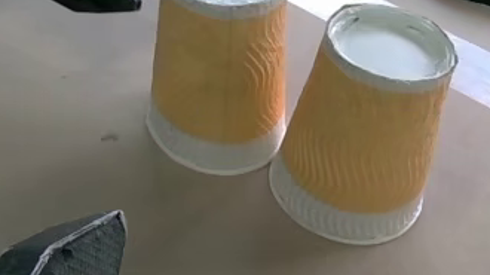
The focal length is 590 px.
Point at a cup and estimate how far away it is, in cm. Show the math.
Location: (352, 162)
Endpoints: (326, 237), (413, 16)
Span in the image = √((413 − 326)² + (237 − 16)²) = 238 px
Actual span ≈ 10.5 cm
Distance from the camera = focal length × actual span / span in the image = 590 × 10.5 / 238 = 26.0 cm
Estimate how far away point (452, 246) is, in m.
0.267
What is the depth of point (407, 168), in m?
0.256
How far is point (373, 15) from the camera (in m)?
0.255
